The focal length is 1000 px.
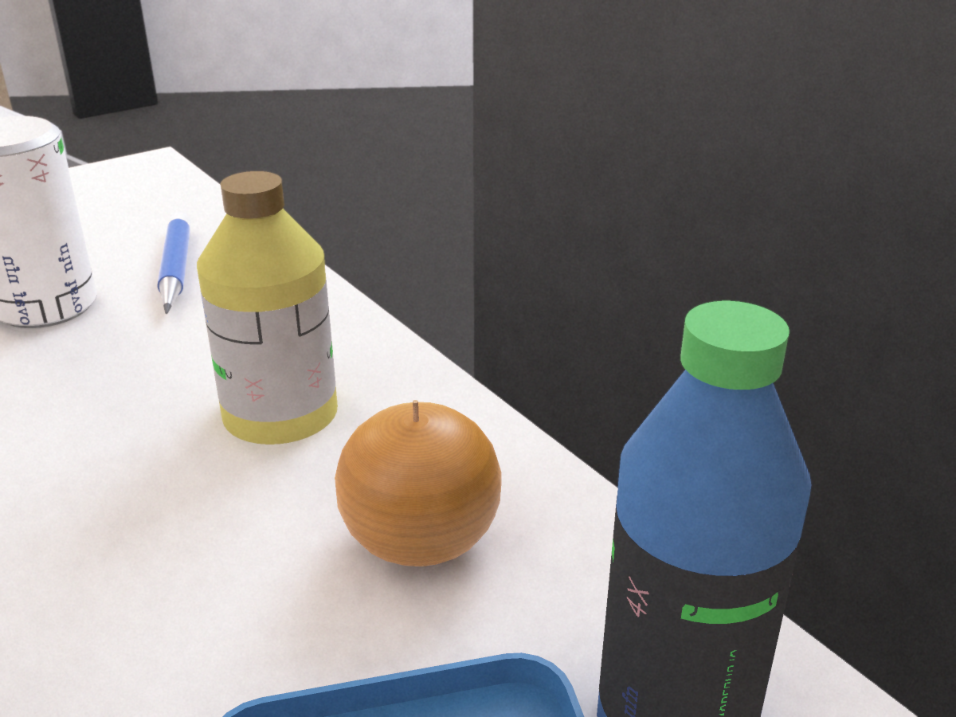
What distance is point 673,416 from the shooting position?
0.997ft

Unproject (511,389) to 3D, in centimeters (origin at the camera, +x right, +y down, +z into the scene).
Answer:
(4.3, 4.0, 126.2)

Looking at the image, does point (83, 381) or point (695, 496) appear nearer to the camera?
point (695, 496)

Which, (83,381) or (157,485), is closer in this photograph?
(157,485)

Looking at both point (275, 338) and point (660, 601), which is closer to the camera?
point (660, 601)

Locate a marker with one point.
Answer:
(174, 259)

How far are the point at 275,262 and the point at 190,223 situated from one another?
1.007ft

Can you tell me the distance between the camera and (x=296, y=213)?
91.19 inches

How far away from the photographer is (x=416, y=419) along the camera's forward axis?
43.6 centimetres

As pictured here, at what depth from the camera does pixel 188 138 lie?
9.056 ft

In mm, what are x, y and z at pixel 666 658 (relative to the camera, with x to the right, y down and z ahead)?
(62, 99, 330)

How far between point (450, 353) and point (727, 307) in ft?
4.88

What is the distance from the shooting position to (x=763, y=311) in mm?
301

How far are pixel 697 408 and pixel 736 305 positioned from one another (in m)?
0.04

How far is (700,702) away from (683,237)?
0.64 metres

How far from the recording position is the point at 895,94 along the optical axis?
0.70 meters

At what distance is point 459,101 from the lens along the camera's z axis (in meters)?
3.04

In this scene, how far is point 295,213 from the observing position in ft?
7.61
